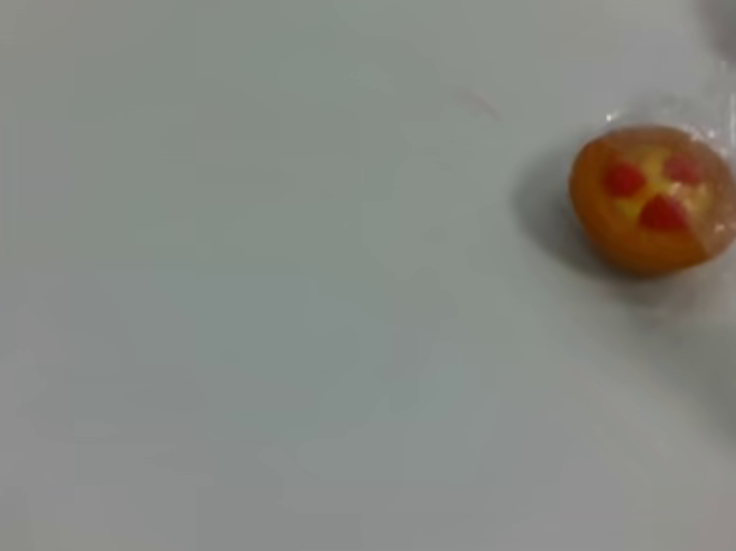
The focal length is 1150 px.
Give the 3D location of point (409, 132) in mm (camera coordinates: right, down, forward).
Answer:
(20, -70, 560)

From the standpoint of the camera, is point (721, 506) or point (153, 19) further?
point (153, 19)

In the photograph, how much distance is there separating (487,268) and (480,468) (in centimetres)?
9.8

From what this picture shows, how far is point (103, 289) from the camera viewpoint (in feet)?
1.623

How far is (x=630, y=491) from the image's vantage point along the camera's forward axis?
449mm

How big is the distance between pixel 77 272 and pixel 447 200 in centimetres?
17.1

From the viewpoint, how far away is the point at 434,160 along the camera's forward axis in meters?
0.550

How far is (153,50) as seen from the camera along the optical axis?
0.587 meters

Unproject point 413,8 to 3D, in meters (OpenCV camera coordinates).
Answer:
(0.025, -0.144, 0.616)

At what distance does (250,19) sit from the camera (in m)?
0.605

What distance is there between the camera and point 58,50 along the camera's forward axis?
22.99 inches

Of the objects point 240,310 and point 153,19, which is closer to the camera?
point 240,310

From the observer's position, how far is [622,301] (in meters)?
0.503

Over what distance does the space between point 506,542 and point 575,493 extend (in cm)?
3.5

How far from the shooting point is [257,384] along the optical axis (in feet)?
1.540

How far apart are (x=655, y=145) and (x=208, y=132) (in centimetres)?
20.9

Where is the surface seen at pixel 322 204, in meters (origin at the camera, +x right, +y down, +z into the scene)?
(-0.021, -0.033, 0.530)

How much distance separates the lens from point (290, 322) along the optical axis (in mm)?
489

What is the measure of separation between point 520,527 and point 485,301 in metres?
0.104
